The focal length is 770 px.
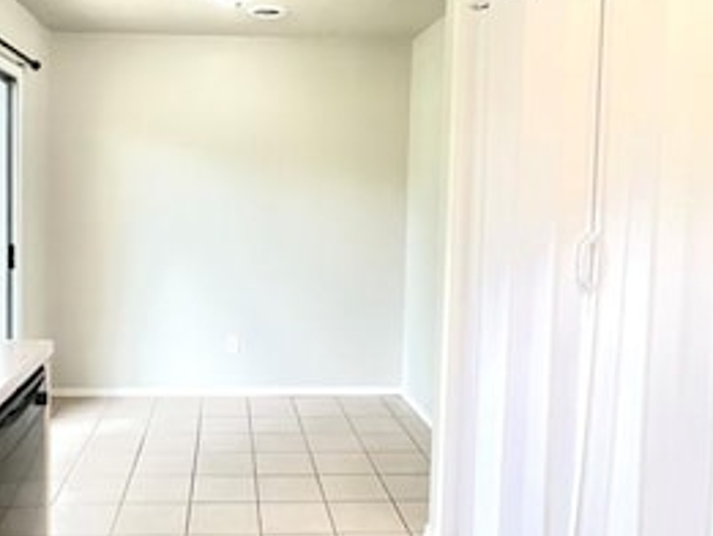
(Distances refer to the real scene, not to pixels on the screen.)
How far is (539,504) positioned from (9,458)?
1.42 metres

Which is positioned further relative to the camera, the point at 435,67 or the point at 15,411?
the point at 435,67

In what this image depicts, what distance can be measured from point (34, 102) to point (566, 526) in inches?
149

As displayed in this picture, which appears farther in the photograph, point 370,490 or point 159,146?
point 159,146

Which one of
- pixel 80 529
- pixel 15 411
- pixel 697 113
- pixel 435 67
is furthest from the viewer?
pixel 435 67

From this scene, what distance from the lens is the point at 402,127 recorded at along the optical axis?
17.2ft

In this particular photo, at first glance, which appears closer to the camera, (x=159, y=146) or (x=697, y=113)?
(x=697, y=113)

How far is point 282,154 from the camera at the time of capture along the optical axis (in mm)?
5105

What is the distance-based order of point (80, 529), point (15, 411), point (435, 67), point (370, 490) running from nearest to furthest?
point (15, 411) → point (80, 529) → point (370, 490) → point (435, 67)

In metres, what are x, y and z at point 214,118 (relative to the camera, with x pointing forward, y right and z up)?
(5.00, -0.97, 1.00)

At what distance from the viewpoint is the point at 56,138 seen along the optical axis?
15.8 ft

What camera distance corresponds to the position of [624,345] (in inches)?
70.4

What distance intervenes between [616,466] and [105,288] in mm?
3914

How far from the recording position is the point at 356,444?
14.3ft

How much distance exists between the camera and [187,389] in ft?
16.9

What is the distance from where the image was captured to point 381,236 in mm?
5309

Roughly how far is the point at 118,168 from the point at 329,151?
1.41 metres

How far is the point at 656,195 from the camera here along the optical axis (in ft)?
5.50

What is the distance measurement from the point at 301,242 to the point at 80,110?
1715 mm

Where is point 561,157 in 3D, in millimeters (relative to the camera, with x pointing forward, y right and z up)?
(2055, 510, 289)

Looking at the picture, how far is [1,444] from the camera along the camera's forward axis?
179 cm

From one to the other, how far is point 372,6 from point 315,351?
2307 mm

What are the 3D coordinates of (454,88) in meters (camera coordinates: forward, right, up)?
(2.82, 0.33, 0.65)
